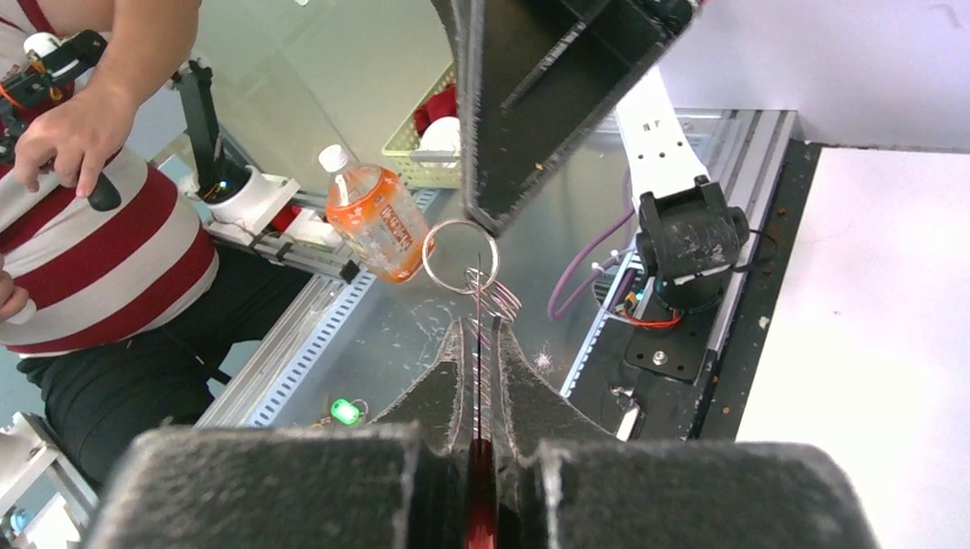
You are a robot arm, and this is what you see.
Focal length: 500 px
> How long is the orange plastic bottle (m)? Digits only.
0.195
> Tell me: the red-and-white striped shirt or the orange plastic bottle, which is nearer the camera?
orange plastic bottle
> Looking at the orange plastic bottle, how wide is it (m)? Digits only.
0.103
